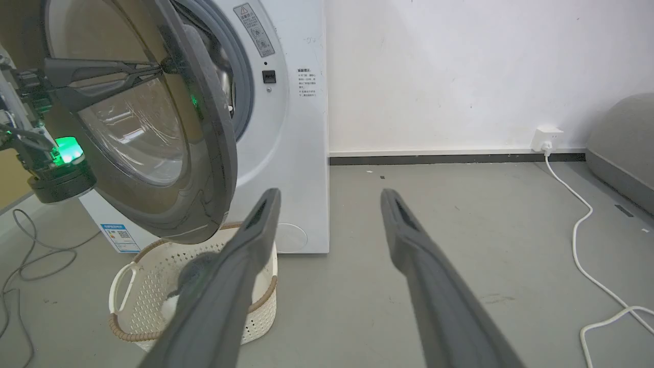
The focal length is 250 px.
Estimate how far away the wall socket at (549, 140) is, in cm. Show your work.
Real size ≈ 9.9 cm
Opposite edges: (534, 135), (558, 144)
Apparent size = √((558 - 534)² + (144 - 135)²) = 26 px
Distance = focal length · real size / apparent size = 250 · 9.9 / 26 = 95.2 cm
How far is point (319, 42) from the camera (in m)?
0.392
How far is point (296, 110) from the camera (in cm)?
45.3
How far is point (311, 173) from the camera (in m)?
0.530
